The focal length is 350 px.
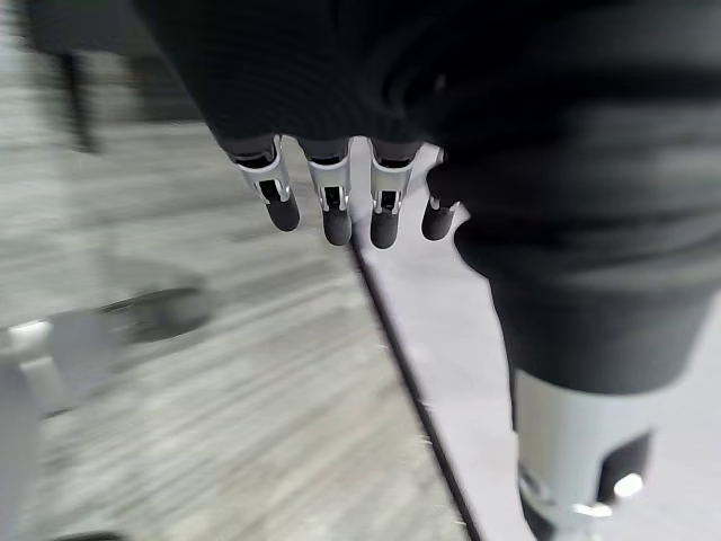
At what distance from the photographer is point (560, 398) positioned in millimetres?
71

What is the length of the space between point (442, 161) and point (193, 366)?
1.975 feet

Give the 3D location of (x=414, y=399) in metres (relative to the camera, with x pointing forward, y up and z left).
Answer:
(0.816, -0.253, -0.108)

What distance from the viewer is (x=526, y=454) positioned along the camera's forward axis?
3.72 inches

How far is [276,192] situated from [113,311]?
511mm

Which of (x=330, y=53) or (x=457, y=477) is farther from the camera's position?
(x=457, y=477)

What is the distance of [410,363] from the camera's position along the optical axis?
2.583 ft

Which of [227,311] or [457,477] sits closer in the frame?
[227,311]

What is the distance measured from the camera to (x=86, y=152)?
536 mm

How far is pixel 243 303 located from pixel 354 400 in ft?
0.98

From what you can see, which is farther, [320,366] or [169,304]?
[320,366]

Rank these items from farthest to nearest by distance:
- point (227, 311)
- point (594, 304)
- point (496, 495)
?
1. point (496, 495)
2. point (227, 311)
3. point (594, 304)

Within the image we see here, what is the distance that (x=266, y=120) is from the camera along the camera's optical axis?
0.08 metres

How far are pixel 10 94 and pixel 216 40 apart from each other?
0.69 meters

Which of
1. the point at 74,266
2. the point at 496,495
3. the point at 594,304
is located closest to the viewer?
the point at 594,304

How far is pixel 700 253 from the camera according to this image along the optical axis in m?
0.05

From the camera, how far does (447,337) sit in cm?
68.3

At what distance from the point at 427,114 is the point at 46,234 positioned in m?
0.64

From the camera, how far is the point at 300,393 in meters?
0.67

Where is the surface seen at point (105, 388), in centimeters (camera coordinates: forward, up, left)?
(50.3, -13.9, 37.3)

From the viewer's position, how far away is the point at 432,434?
0.81 m

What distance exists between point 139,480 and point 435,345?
0.53m

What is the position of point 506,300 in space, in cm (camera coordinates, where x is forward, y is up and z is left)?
(6.4, -0.2, -2.5)
